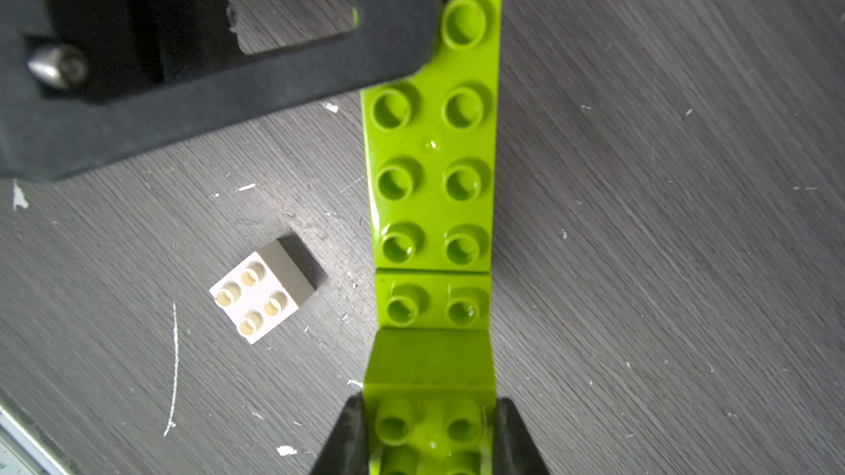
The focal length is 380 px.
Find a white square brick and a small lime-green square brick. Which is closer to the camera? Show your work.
White square brick: at (259, 294), depth: about 17.0 cm
Small lime-green square brick: at (430, 375), depth: about 8.8 cm
Comparison: 8.8 < 17.0
Closer: small lime-green square brick
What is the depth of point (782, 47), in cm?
15.0
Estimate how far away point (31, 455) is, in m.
0.226
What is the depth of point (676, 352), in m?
0.175
